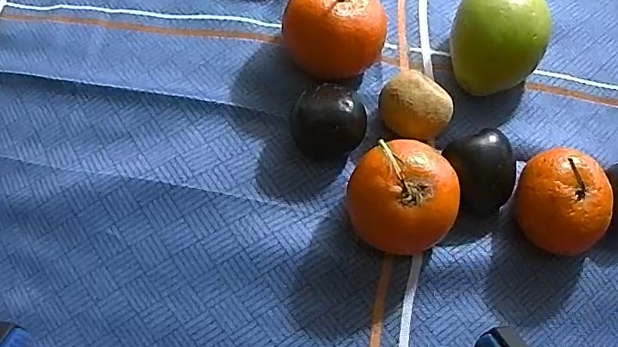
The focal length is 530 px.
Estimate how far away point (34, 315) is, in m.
0.172
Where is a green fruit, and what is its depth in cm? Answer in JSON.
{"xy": [498, 39], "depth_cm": 16.9}
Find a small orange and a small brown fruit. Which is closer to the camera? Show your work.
Small orange: pixel (565, 202), depth ~ 14.7 cm
Small brown fruit: pixel (412, 105), depth ~ 17.3 cm
Comparison: 14.7 < 17.3
Answer: small orange
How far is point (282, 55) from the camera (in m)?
0.204
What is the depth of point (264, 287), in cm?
17.0
